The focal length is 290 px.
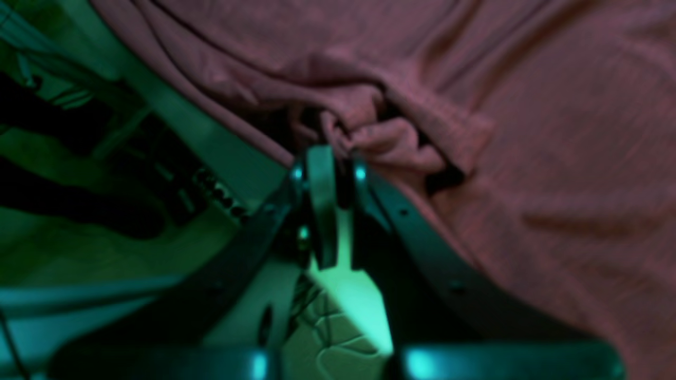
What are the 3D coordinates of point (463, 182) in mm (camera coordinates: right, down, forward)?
(67, -4, 155)

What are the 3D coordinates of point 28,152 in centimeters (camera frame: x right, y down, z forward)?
(-124.8, -15.2, 114.3)

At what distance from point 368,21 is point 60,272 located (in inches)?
56.21

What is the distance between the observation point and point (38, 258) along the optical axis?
3.520ft

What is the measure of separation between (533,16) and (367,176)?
16.1cm

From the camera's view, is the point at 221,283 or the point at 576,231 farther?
the point at 576,231

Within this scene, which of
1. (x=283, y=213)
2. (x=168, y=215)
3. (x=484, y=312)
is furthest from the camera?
(x=168, y=215)

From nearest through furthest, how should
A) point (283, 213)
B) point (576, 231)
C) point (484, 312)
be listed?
point (484, 312) → point (283, 213) → point (576, 231)

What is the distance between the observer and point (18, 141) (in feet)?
3.747

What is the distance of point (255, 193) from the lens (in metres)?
0.178

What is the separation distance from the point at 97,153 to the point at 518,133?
1391 mm

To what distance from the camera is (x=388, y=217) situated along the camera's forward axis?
0.081 m

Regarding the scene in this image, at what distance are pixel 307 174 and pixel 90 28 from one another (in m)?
0.238

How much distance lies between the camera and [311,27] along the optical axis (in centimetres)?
19.5

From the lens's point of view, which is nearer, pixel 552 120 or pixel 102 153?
pixel 552 120

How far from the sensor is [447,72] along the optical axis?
170mm

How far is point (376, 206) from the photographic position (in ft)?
0.292

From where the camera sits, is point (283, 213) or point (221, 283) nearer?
point (221, 283)

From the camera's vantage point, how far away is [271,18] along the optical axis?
19.7 cm

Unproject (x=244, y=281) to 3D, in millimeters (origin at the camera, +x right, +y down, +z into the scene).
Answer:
(-20, 19, 60)

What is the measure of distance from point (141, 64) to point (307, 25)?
0.377ft

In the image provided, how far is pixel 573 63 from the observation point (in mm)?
167

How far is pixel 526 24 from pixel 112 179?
4.379ft
